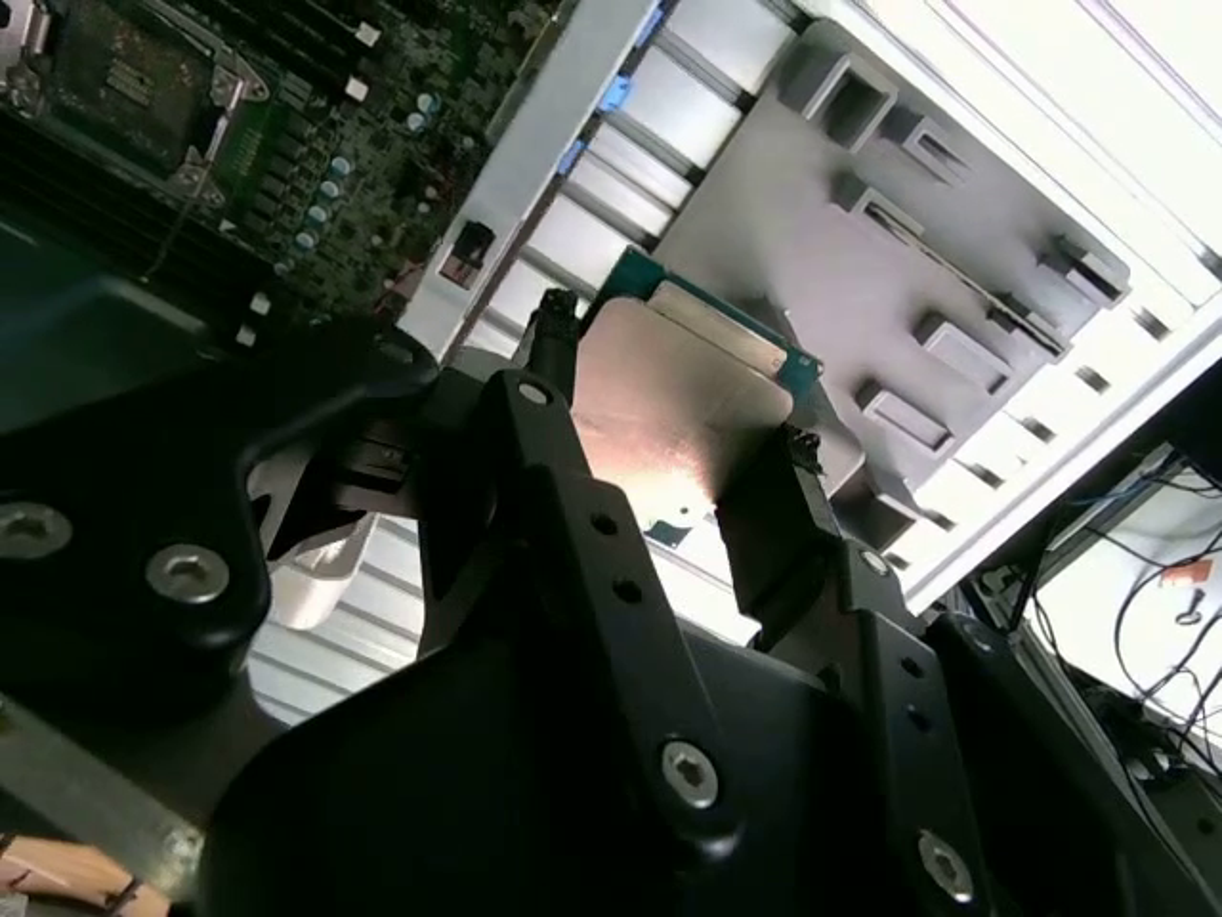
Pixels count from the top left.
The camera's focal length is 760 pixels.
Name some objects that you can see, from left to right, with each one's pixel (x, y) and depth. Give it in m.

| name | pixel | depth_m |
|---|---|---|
| green motherboard | [327, 146] | 0.342 |
| gray metal bracket panel | [598, 37] | 0.190 |
| black cable | [1030, 583] | 1.226 |

